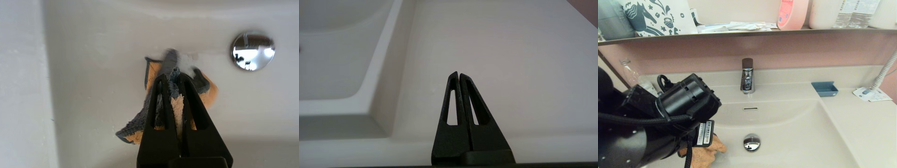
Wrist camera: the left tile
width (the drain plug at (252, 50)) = 7 cm
